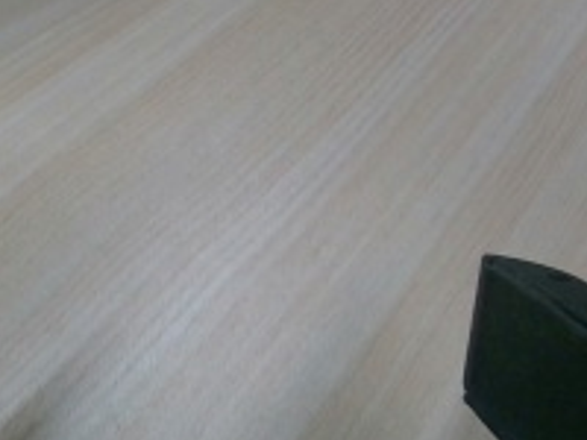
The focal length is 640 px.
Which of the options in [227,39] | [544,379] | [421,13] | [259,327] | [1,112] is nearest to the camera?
[544,379]

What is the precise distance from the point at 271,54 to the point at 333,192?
50 mm

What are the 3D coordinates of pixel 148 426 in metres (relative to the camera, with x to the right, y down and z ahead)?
(-0.026, 0.038, 0.112)

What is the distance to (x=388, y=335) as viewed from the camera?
132mm

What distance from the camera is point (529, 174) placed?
0.17 metres

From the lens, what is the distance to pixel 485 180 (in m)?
0.16

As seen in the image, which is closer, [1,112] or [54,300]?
[54,300]

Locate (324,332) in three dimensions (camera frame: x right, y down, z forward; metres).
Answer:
(0.006, 0.023, 0.130)

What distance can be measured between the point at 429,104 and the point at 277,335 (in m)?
0.08

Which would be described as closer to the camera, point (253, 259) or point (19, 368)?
point (19, 368)

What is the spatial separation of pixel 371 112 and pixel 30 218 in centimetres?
9.0

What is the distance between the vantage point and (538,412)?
3.41 inches

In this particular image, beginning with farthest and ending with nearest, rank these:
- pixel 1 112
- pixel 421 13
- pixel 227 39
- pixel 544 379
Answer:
1. pixel 421 13
2. pixel 227 39
3. pixel 1 112
4. pixel 544 379

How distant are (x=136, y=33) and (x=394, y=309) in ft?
0.34

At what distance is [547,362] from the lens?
85mm

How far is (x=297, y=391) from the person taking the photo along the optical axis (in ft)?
0.40

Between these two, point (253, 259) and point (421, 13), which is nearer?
point (253, 259)

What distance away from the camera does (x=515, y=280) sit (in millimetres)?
92

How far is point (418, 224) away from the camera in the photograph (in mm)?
151

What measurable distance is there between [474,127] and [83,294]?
108mm

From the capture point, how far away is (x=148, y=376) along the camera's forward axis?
11.7 cm

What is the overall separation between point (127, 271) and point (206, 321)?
20 millimetres

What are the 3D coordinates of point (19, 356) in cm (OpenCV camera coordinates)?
(-5.3, 2.6, 11.5)
